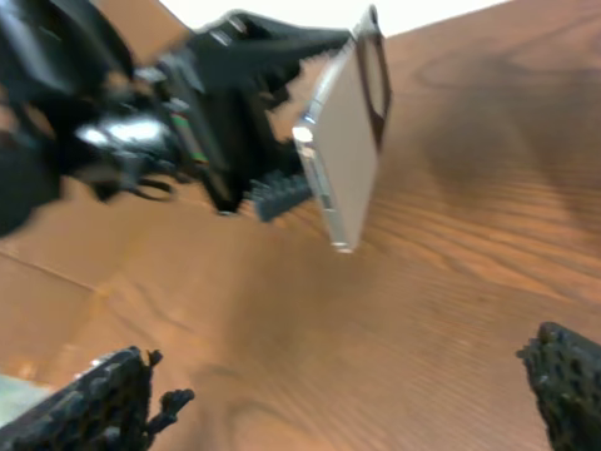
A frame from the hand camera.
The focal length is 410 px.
### the depth at the surface at (190, 167)? Answer in a sentence.
Along the camera's viewing axis, the surface at (190, 167) is 237 millimeters out.

### Depth order question: does the surface at (3, 328) come after the surface at (520, 18) going away from the camera?
Yes

### Please tell me the depth of the surface at (40, 148) as seen from the camera. Answer in a sentence.
The camera's distance to the surface at (40, 148) comes out to 253 millimeters.

### is the surface at (155, 251) closer than 1900 millimeters to the camera
Yes

### Which of these is closer to the viewer: the surface at (283, 51) or the surface at (438, 365)? Answer in a sentence.
Looking at the surface at (283, 51) and the surface at (438, 365), the camera sits closer to the surface at (283, 51).

